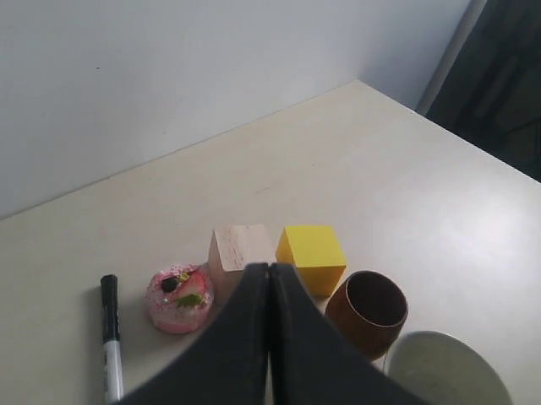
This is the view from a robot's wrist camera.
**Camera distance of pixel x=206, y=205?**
About 22.4 in.

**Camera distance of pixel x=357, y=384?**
About 2.5 in.

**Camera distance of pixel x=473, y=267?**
About 23.0 in.

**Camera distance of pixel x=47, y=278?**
About 17.4 in.

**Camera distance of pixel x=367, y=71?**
About 38.2 in.

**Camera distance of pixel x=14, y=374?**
About 14.5 in.

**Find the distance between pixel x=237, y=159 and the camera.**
25.9 in, roughly.

